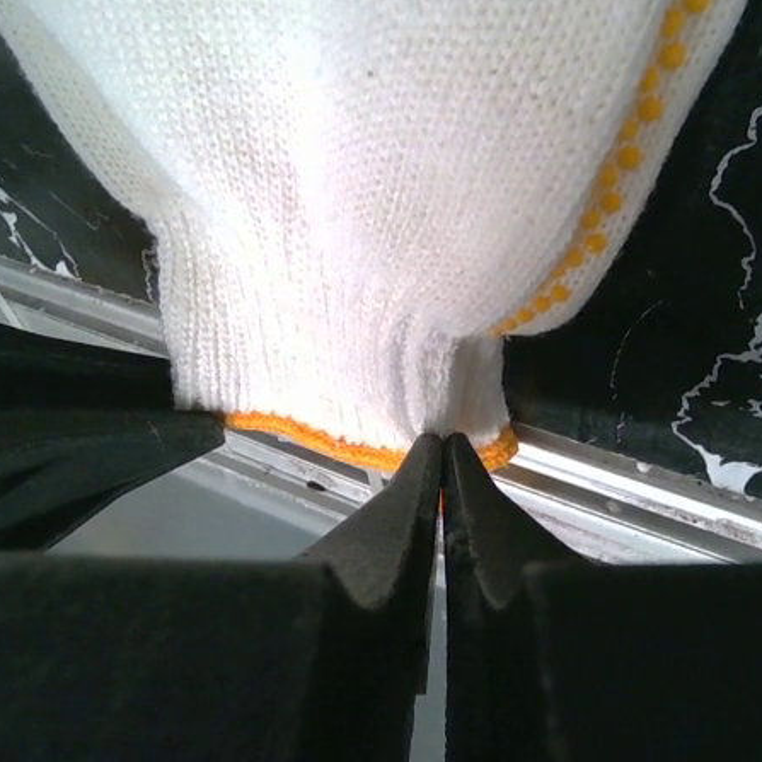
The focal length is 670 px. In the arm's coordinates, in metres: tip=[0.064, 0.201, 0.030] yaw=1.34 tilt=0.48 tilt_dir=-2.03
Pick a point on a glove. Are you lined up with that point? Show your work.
Glove: at (384, 152)
Spot straight below the gripper: (482, 393)
Error right in the picture ≈ -0.009 m
Error up in the picture ≈ 0.069 m
Picture right, in the arm's axes = (cos(yaw), sin(yaw)) = (cos(1.34), sin(1.34)) = (0.229, 0.973)
Picture up, in the arm's axes = (-sin(yaw), cos(yaw)) = (-0.973, 0.229)
Move = error right × picture right + error up × picture up = -0.009 × (0.229, 0.973) + 0.069 × (-0.973, 0.229) = (-0.069, 0.007) m
Target = tip + move = (0.064, 0.201) + (-0.069, 0.007) = (-0.005, 0.208) m
Length of the move = √((-0.069)² + 0.007²) = 0.069 m
Lined up (within 0.02 m)? 0.069 ≥ 0.02, so no
